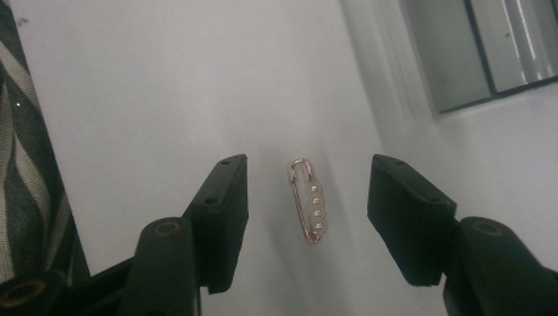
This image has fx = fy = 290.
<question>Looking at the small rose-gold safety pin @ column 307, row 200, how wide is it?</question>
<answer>1.3 centimetres</answer>
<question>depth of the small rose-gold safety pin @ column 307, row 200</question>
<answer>13.0 centimetres</answer>
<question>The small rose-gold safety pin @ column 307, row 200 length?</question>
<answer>3.8 centimetres</answer>
